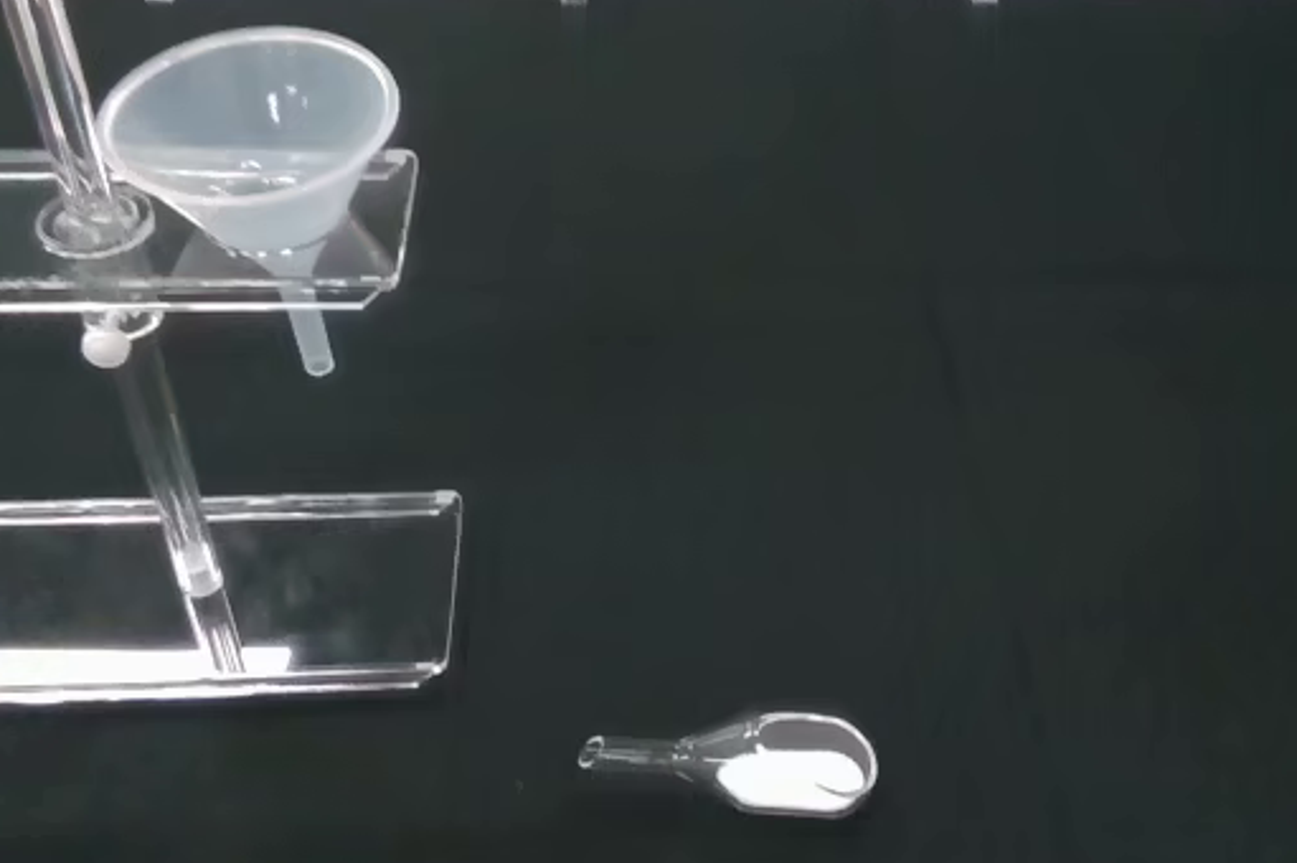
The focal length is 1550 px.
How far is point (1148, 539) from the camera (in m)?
0.659
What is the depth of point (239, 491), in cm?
66.3
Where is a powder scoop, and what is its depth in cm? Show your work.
Pixel: (752, 762)
Opposite edges: (585, 748), (877, 770)
Apparent size = √((877 - 585)² + (770 - 748)²) = 293 px
Real size ≈ 10.6 cm
Distance from the camera = focal length · real size / apparent size = 1550 · 10.6 / 293 = 56.1 cm
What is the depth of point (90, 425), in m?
0.689
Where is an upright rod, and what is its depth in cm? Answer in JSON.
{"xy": [44, 62], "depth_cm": 46.2}
